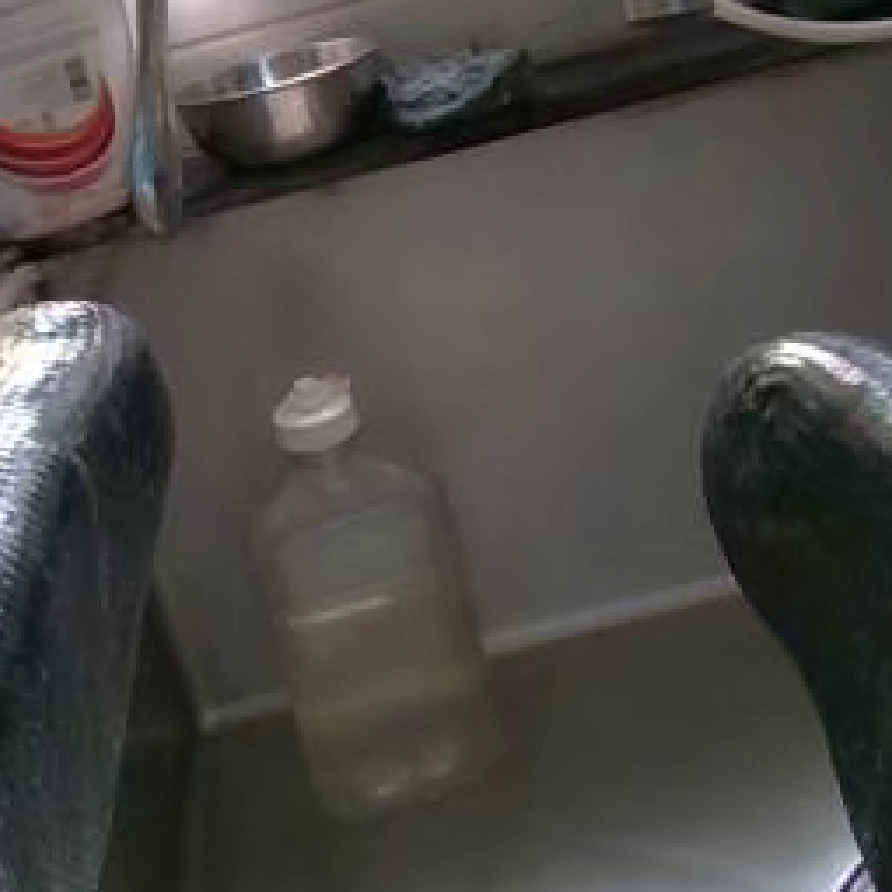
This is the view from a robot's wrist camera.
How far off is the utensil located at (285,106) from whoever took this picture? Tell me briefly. Roughly 53.1 cm from the viewpoint.
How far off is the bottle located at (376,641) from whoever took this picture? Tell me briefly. Roughly 52.2 cm from the viewpoint.
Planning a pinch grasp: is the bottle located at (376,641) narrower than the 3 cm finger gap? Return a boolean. false
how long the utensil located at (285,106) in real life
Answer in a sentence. That's around 7.5 cm.
